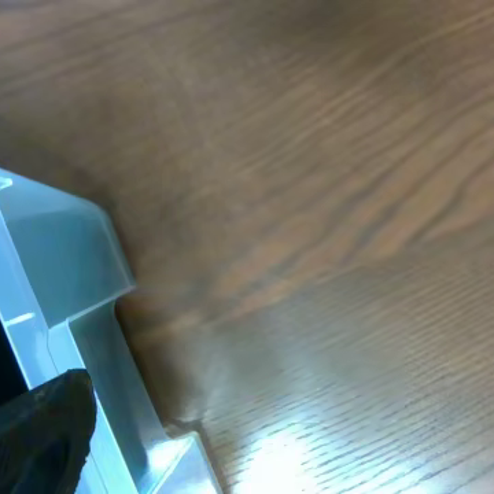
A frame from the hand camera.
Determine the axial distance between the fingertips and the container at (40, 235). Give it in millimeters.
It's 100 millimeters.
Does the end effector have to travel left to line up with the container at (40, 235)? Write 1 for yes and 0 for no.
1
